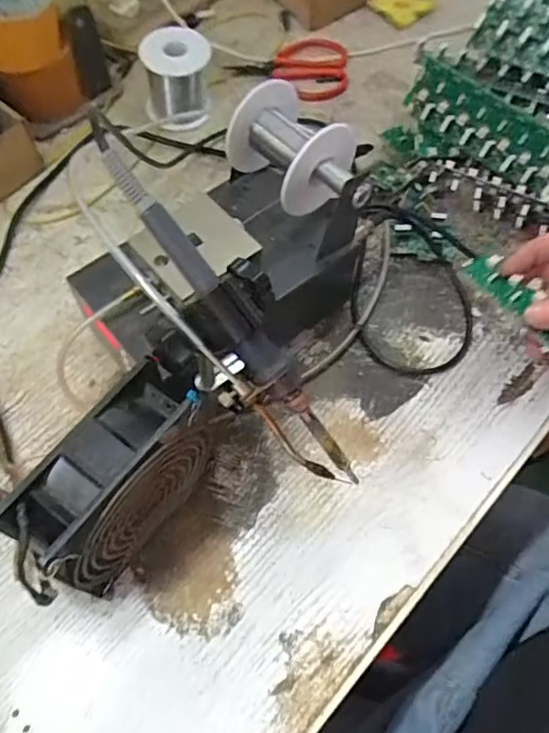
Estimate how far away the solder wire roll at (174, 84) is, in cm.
55.1
